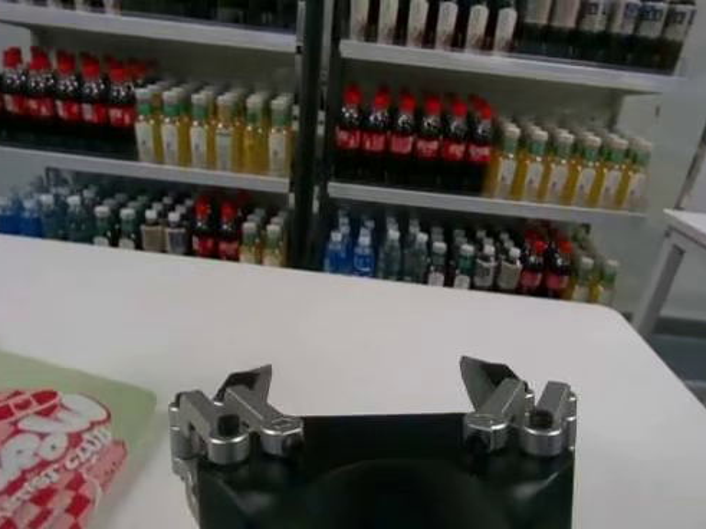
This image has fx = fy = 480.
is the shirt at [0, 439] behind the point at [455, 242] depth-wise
no
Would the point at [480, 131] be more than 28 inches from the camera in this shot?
yes
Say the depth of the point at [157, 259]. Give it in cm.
Looks like 62.0 centimetres.
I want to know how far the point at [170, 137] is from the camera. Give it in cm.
About 129.3 centimetres.
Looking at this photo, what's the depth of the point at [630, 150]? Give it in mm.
About 1255 millimetres from the camera.
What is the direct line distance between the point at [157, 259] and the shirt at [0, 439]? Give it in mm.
They're about 344 millimetres apart.
